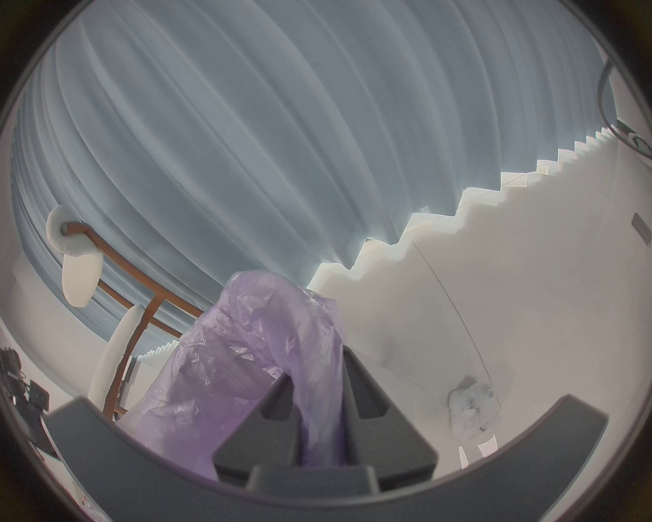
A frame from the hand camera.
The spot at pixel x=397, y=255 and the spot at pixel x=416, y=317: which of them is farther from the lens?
spot at pixel x=397, y=255
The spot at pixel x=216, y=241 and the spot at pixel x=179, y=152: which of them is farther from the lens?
spot at pixel x=216, y=241
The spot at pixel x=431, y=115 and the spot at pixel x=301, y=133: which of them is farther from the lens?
spot at pixel x=301, y=133
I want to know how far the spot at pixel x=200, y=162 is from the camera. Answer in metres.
0.365
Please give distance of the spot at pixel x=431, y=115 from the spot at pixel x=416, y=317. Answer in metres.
0.480
